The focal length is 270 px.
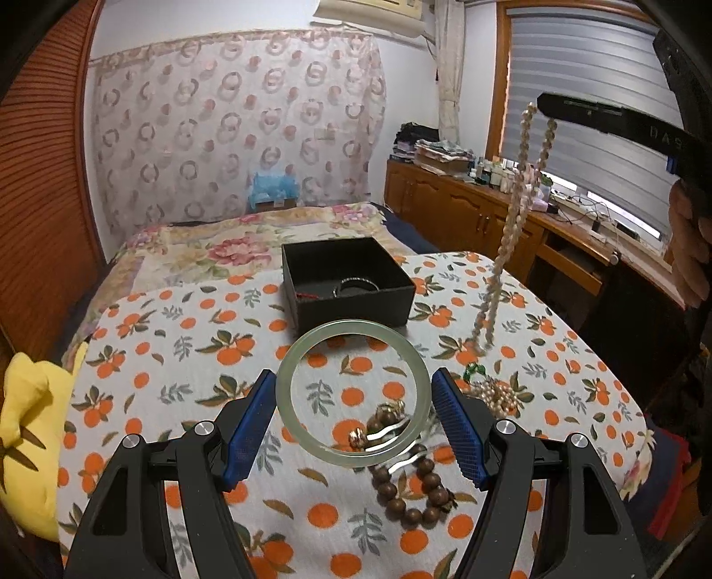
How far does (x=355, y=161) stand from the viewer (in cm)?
201.8

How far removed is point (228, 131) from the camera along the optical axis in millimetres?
1528

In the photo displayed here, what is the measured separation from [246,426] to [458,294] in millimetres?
366

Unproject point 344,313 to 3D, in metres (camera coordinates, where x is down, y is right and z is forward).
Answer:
(0.010, -0.011, 0.274)

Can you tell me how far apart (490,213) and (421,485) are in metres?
1.552

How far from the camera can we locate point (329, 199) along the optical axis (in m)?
2.125

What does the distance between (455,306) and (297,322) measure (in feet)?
0.721

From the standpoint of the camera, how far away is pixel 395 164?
6.796 ft

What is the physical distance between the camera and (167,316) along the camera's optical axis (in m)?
0.292

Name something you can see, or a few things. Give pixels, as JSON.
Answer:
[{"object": "bangle", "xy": [353, 392]}, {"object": "pearls", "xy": [512, 223]}]

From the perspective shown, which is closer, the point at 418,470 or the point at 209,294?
the point at 418,470

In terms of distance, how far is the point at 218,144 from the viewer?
1.551 m

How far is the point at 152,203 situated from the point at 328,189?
1.414m

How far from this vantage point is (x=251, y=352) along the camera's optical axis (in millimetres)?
265

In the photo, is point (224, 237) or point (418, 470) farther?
point (224, 237)

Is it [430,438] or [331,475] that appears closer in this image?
[331,475]

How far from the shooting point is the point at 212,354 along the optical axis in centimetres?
25.6

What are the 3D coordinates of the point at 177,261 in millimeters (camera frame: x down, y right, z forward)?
(-175, -745, 960)
